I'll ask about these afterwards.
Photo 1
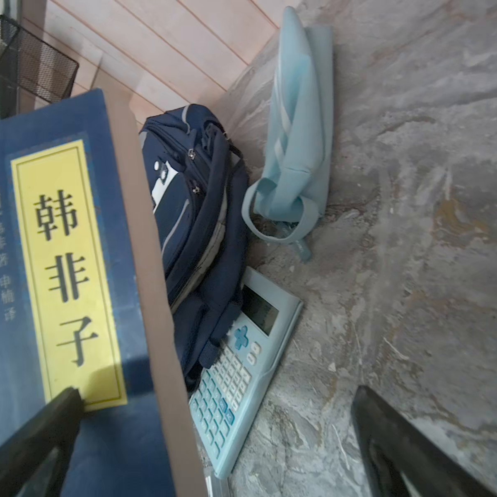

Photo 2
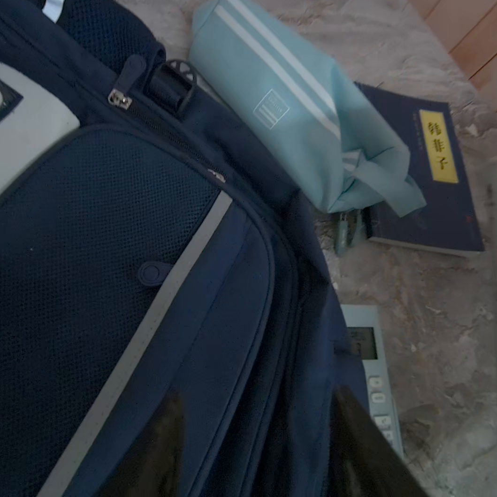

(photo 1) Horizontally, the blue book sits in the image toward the left.
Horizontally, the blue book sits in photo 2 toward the right.
